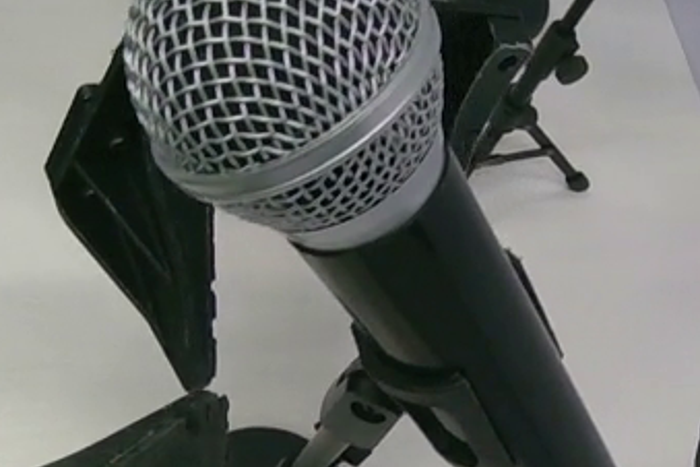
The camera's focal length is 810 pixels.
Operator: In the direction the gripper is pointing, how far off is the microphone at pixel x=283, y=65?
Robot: 0.019 m
